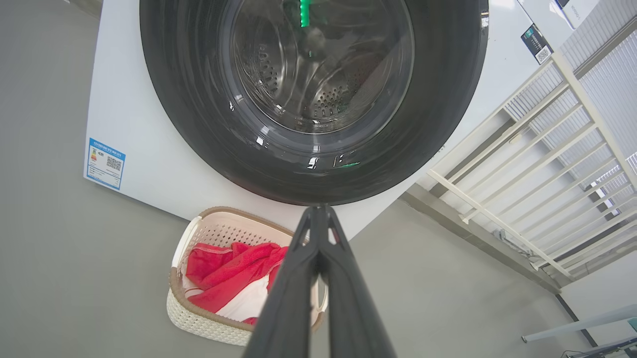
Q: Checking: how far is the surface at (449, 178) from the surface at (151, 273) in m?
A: 1.66
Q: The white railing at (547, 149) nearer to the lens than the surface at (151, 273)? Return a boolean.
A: false
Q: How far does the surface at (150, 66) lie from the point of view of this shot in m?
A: 0.33
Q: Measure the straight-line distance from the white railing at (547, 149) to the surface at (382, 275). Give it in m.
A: 1.29
